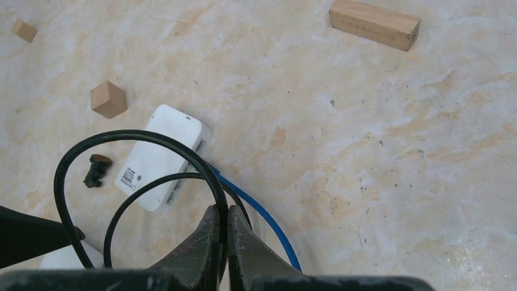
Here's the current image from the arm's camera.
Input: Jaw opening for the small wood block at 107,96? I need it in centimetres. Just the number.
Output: 4.5
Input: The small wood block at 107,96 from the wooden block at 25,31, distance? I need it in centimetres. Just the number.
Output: 30.2
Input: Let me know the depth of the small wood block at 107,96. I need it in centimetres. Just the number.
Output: 35.9
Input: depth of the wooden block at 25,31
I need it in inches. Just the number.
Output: 20.3
